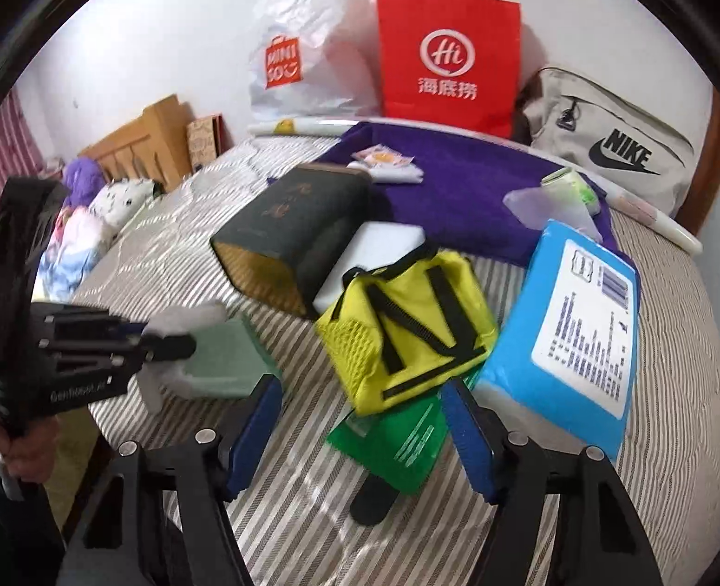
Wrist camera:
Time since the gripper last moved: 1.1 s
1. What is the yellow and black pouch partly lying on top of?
A green packet
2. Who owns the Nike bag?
I can't tell from the photo who owns it.
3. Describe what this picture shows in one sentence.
A robot gripper faces a striped surface with a yellow and black pouch, a dark box, a blue package and other items, with bags behind them and another gripper at the left.
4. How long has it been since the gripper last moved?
1.1 s
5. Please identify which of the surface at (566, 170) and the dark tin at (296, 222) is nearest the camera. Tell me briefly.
The dark tin at (296, 222) is in front.
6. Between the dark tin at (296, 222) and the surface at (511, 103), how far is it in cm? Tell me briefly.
About 41.2 centimeters.
